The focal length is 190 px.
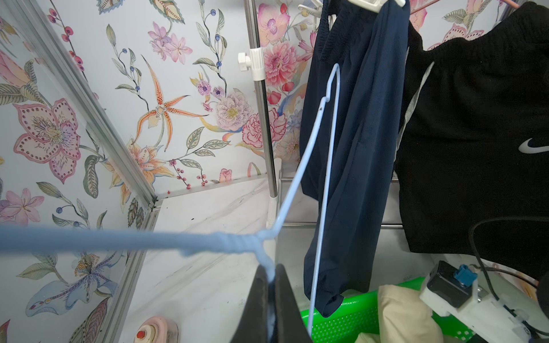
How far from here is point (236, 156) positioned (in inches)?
26.86

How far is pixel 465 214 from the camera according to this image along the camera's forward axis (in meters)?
0.37

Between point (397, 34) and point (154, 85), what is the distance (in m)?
0.55

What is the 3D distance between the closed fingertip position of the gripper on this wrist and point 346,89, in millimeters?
244

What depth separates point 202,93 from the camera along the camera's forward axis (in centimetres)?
55.0

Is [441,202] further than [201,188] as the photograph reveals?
No

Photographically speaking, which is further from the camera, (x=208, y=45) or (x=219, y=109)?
(x=219, y=109)

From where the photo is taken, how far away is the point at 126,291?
460 millimetres

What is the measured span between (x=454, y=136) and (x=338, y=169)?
0.704 ft

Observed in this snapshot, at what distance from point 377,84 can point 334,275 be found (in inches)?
11.95

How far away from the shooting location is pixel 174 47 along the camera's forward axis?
476mm

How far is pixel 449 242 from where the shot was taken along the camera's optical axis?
397 millimetres

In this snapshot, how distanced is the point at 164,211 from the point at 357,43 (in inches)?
25.64

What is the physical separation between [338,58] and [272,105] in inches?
12.74

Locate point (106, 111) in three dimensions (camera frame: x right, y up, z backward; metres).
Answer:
(-0.450, 0.140, -0.522)

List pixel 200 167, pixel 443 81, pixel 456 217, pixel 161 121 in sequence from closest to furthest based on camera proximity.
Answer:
pixel 443 81 → pixel 456 217 → pixel 161 121 → pixel 200 167

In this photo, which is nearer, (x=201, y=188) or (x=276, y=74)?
(x=276, y=74)

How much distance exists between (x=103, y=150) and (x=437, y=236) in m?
0.85

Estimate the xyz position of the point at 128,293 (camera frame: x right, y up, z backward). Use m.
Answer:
(-0.338, -0.279, -0.452)

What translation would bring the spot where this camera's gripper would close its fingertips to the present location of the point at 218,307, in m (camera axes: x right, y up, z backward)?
(-0.113, -0.226, -0.310)

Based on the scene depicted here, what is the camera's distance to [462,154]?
0.32m

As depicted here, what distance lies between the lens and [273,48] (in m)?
0.52

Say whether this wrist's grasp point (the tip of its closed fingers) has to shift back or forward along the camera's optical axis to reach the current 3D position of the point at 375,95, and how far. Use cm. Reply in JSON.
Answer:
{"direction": "forward", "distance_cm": 10.7}

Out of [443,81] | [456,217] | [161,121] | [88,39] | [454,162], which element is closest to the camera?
[443,81]

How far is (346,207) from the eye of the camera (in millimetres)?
276

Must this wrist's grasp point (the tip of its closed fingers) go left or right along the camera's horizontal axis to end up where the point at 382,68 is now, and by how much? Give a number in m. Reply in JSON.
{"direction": "right", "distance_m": 0.110}

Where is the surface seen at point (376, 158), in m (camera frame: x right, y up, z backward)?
(0.133, 0.010, -0.245)
